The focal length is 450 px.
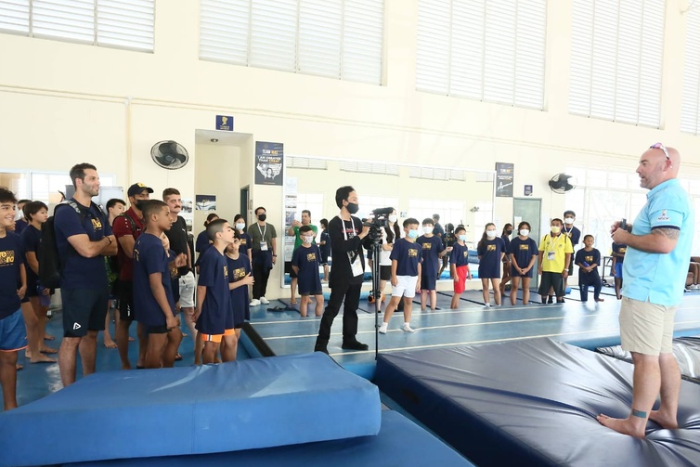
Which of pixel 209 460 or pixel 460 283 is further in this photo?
pixel 460 283

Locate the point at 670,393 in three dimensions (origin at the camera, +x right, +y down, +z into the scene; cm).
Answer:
(181, 91, 260)

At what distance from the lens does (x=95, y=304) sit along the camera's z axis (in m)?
3.05

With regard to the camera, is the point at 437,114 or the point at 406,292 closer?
the point at 406,292

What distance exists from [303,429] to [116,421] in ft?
2.74

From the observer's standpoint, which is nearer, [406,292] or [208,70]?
[406,292]

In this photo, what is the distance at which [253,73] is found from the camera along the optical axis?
7.99m

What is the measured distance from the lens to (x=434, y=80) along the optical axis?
31.7 feet

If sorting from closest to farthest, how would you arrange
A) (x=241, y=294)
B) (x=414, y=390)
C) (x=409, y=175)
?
1. (x=414, y=390)
2. (x=241, y=294)
3. (x=409, y=175)

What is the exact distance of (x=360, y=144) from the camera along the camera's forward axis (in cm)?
885

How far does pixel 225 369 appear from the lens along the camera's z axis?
2675mm

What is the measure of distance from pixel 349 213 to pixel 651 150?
2.52 m

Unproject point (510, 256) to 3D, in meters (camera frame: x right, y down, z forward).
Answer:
(2.97, 0.44, 8.48)

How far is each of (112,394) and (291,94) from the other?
23.0 feet

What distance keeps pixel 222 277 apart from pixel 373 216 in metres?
1.67

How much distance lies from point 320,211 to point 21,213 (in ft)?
22.5

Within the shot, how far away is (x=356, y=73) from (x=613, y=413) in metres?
7.64

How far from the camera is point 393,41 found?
902 cm

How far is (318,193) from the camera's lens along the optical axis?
10968 mm

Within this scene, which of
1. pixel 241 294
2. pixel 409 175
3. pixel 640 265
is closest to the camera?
pixel 640 265

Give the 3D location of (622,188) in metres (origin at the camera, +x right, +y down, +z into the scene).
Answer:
(6.98, -1.13, 11.91)

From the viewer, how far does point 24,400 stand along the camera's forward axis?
3.29 m

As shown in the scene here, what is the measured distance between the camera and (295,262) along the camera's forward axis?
679 cm
